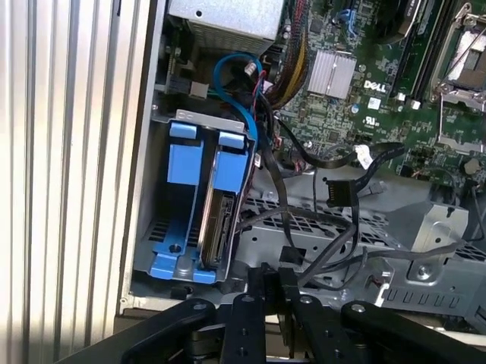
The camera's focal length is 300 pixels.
Is the circuit board near (x=370, y=117) positioned nearer to the camera than the connector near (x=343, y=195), or farther away from it? Select closer or farther.
A. farther
B. closer
Answer: A
Is the connector located up or down from the circuit board near (x=370, y=117), as seen in the picture?
A. down
B. up
Answer: A
Compared with 30 mm, is the connector narrower?
A. No
B. Yes
Answer: B
